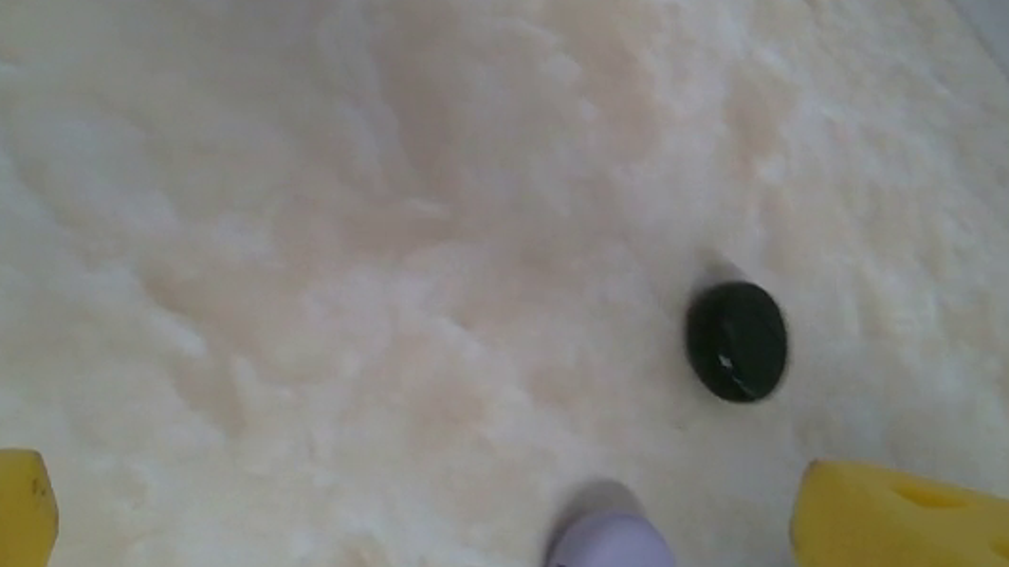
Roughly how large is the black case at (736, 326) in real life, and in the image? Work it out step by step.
Actual size ≈ 4.7 cm
Opposite edges: (736, 281), (736, 402)
Size in pixels = 402 − 281 = 121 px
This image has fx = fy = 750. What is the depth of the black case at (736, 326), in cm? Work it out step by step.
Distance = focal length × actual size / size in pixels = 750 × 4.7 / 121 = 29.1 cm
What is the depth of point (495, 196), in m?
0.258
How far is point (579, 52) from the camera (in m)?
0.291
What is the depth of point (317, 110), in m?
0.226
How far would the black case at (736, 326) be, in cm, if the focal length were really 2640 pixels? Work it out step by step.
Distance = focal length × actual size / size in pixels = 2640 × 4.7 / 121 = 102.5 cm
